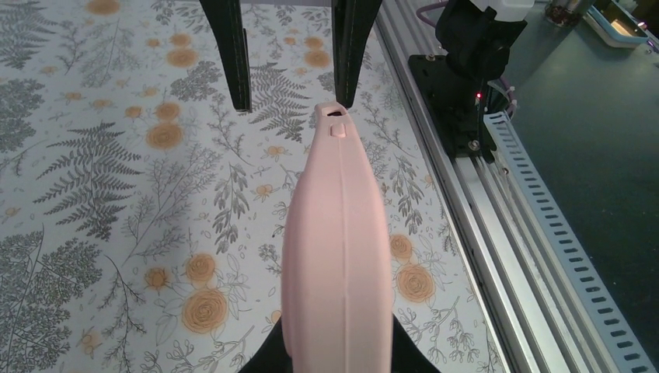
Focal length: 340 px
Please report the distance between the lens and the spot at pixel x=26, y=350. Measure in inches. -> approximately 10.5 in
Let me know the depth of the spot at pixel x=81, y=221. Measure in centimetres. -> approximately 33.0 cm
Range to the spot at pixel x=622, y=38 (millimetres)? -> approximately 637 mm
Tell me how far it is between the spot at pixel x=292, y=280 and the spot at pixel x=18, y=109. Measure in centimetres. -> approximately 50.1 cm
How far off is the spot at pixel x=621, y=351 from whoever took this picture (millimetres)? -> approximately 327 mm
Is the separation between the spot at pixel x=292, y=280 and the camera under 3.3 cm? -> no
